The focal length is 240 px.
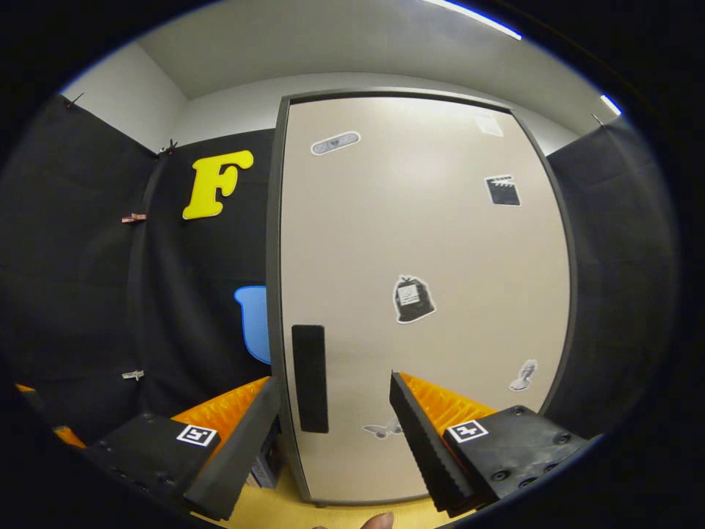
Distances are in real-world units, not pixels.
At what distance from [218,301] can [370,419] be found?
2.089ft

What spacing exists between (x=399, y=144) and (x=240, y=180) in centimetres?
72.4

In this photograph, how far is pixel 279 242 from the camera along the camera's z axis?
0.798 ft

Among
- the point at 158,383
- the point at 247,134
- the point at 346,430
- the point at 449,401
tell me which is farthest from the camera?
the point at 247,134

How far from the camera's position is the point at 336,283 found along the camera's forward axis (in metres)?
0.236

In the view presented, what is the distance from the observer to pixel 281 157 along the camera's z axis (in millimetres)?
260

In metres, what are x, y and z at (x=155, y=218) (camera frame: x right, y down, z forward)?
(-0.694, -0.195, 0.601)

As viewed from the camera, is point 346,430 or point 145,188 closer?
point 346,430

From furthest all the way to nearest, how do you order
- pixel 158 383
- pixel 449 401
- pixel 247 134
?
1. pixel 247 134
2. pixel 158 383
3. pixel 449 401

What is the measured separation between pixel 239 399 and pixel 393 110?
0.387m

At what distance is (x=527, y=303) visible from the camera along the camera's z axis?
21.5cm

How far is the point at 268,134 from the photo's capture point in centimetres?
82.2

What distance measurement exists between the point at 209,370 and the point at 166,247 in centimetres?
50.1

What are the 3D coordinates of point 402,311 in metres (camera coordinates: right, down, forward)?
(0.051, 0.053, 0.229)

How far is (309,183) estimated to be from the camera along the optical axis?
0.828 feet

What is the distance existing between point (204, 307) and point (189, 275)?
5.11 inches

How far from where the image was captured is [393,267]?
235 mm

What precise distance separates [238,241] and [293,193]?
0.566 metres

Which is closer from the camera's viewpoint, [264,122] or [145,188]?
[145,188]

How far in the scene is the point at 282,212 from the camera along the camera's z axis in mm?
249

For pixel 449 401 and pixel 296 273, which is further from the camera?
pixel 296 273

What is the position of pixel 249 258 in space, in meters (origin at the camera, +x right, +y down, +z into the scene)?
(-0.341, -0.022, 0.723)

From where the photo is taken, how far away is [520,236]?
224 millimetres
